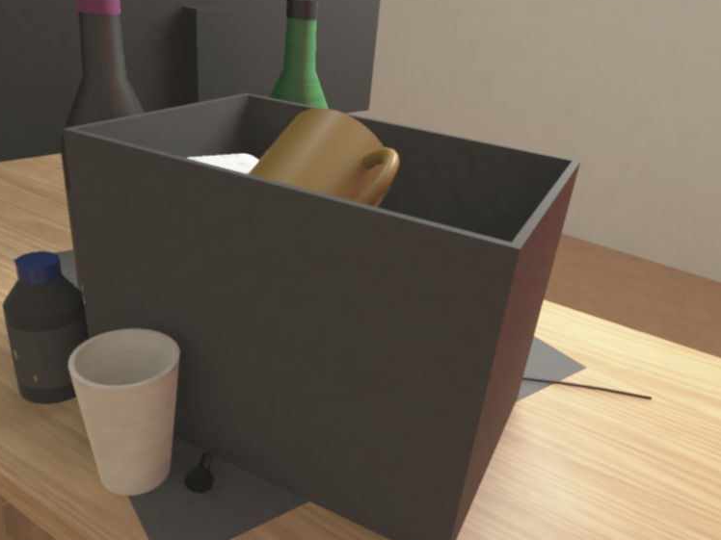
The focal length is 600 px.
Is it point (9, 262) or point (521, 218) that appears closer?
point (521, 218)

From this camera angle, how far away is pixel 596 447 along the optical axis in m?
0.494

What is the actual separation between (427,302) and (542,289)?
0.571ft

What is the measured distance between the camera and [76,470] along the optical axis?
0.419 meters

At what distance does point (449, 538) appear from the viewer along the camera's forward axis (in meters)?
0.368

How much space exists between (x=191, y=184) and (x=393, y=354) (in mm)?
156

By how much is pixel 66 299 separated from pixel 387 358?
0.874 ft

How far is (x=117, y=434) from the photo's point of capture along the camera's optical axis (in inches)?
14.65

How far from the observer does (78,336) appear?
47.1cm

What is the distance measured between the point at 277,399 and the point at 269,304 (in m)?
0.069

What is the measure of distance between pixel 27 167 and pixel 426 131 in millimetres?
766

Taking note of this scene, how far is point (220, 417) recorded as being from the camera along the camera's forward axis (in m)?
0.424

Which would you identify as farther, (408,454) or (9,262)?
(9,262)

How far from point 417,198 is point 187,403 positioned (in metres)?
0.247

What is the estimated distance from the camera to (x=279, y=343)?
0.373m

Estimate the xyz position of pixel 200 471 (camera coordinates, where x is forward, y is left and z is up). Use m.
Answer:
(0.403, 0.108, -0.136)

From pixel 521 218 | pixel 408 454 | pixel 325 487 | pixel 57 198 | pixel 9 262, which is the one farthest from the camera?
pixel 57 198

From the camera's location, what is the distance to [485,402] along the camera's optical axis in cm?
32.8

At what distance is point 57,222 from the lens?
30.99 inches

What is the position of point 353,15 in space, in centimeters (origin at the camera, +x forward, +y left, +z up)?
(82.9, 1.0, 34.9)

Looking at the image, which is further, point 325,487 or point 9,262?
point 9,262

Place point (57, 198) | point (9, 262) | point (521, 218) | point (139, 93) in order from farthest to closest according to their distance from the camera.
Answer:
point (57, 198) → point (9, 262) → point (139, 93) → point (521, 218)

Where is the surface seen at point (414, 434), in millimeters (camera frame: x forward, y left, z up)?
(350, -32, -96)
